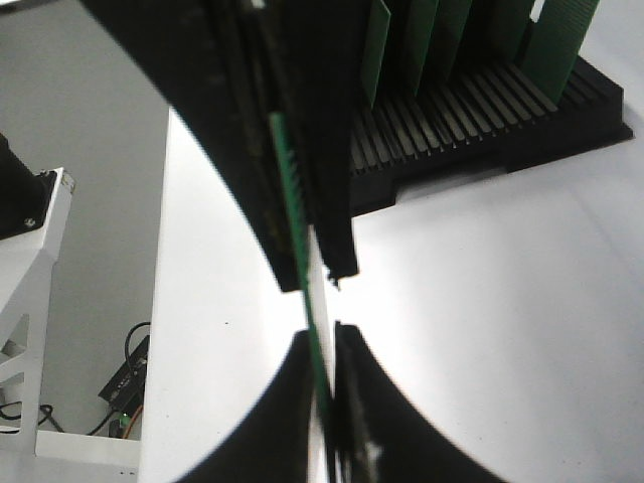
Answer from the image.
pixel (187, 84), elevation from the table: 23.7 centimeters.
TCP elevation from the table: 17.5 centimeters.
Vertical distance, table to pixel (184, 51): 24.2 centimeters.
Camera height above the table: 28.2 centimeters.
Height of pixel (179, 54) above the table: 24.2 centimeters.
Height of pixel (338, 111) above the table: 22.5 centimeters.
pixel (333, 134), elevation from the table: 22.1 centimeters.
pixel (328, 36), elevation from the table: 23.7 centimeters.
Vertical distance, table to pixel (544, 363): 0.0 centimeters.
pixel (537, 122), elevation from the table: 3.2 centimeters.
